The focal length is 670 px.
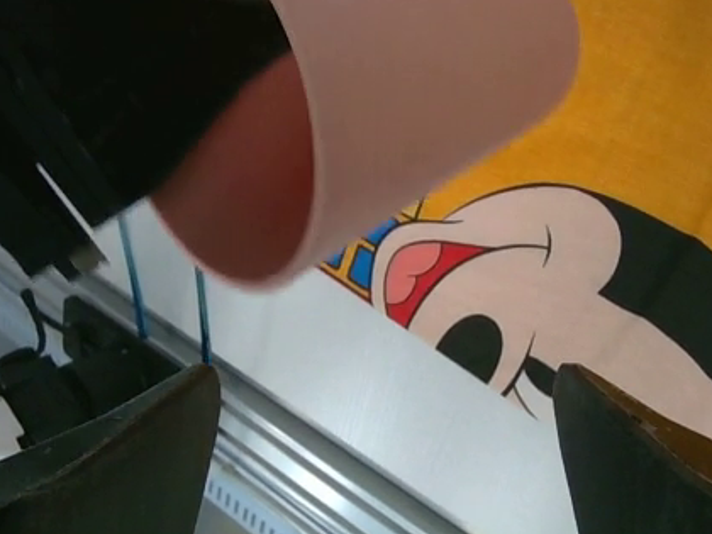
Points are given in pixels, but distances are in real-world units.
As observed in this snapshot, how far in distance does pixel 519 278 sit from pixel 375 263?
10.1cm

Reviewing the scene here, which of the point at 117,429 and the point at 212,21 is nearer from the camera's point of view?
the point at 117,429

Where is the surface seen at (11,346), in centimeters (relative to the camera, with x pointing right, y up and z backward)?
(-39.0, -9.1, -77.5)

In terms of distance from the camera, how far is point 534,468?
0.41 meters

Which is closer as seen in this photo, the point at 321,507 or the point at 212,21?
the point at 212,21

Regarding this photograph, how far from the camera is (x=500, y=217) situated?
376mm

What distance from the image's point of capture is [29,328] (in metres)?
0.73

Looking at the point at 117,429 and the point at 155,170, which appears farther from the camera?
the point at 155,170

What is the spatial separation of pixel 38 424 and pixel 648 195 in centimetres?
46.1

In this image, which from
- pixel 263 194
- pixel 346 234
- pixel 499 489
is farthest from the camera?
pixel 499 489

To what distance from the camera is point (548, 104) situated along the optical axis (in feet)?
0.69

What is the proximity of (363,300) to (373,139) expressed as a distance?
31.7 cm

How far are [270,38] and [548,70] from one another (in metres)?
0.08

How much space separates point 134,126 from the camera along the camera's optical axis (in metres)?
0.17

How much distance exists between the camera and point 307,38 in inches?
4.89

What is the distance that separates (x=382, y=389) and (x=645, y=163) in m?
0.24

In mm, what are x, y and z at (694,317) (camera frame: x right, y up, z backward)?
(173, -26, -327)

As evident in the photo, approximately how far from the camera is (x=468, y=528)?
0.46 m

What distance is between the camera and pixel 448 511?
0.47 metres

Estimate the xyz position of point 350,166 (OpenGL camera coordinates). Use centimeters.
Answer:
(-0.1, 2.1, -13.9)

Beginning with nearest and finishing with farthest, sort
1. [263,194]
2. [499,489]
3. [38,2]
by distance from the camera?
[38,2], [263,194], [499,489]

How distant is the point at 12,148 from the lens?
0.14 metres

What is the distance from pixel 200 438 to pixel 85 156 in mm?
69
